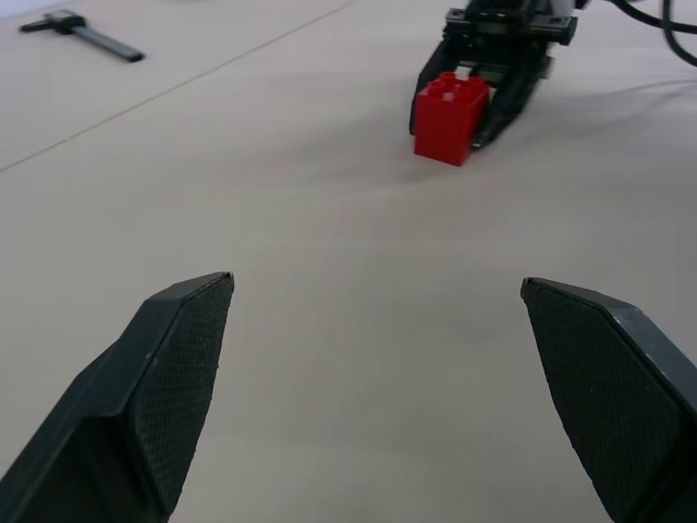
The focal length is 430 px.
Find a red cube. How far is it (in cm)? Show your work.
Position in the image: (450, 104)
Edges: (434, 159), (458, 78)
Size in the image = √((458 − 434)² + (159 − 78)²) = 84 px
Physical size ≈ 4.8 cm
Depth = focal length × physical size / size in the image = 430 × 4.8 / 84 = 24.6 cm
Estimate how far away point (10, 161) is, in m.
0.309
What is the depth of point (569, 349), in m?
0.082
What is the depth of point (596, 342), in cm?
7.4
